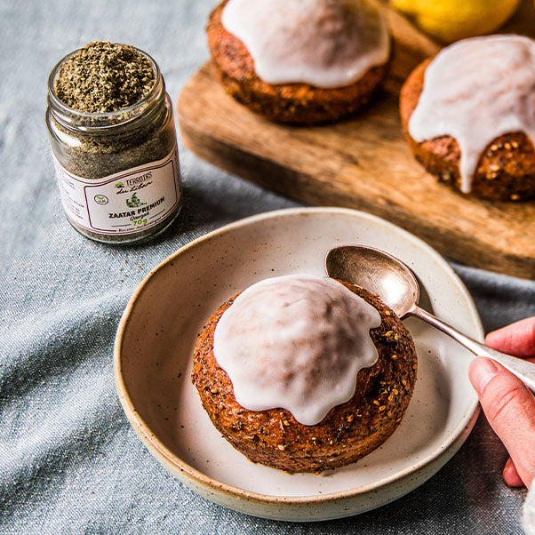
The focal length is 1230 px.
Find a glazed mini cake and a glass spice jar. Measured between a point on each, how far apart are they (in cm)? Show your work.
Glazed mini cake: pixel (304, 373), depth ≈ 47.0 cm
Glass spice jar: pixel (117, 163), depth ≈ 51.9 cm
Gap in the image plane ≈ 11.8 cm
Depth gap = 51.9 - 47.0 = 4.9 cm
Straight-line distance = √(gap in the image plane² + depth gap²) = √(11.8² + 4.9²) = 12.8 cm
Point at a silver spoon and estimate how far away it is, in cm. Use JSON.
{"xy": [406, 299], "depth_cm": 54.3}
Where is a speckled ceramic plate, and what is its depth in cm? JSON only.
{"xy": [237, 269], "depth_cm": 55.3}
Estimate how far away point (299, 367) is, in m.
0.470
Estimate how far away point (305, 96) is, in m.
0.602
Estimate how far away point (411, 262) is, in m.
0.555
